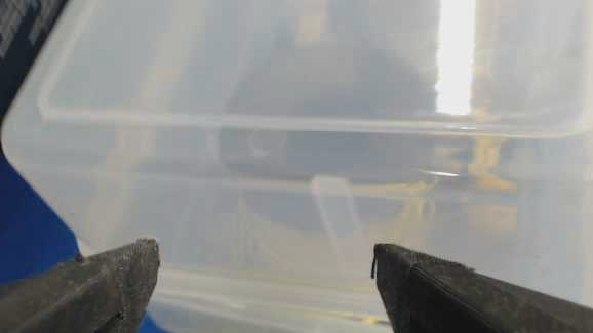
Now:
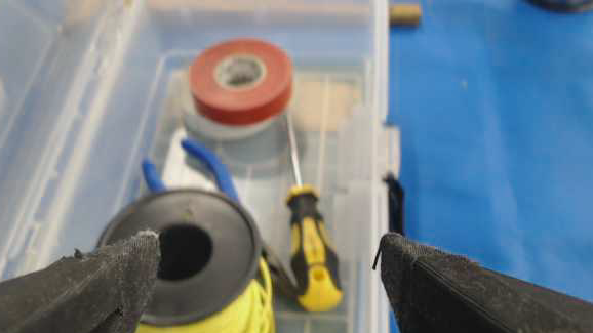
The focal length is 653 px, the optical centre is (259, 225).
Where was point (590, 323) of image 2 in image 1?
on the gripper
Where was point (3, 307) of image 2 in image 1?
on the gripper
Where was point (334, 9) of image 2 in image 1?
out of view
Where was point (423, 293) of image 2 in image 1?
on the gripper
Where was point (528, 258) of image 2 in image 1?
out of view
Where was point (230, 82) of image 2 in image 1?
out of view
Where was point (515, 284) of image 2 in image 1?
on the gripper
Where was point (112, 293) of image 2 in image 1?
on the gripper
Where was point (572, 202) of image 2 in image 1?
out of view
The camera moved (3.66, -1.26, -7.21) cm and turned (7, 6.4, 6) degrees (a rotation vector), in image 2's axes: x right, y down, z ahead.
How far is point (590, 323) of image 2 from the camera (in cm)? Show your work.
Match in image 1: it moves with the camera, so can't triangulate
Depth ≈ 9.8 cm
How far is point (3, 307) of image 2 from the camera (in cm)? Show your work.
Match in image 1: it moves with the camera, so can't triangulate
Depth ≈ 10.6 cm
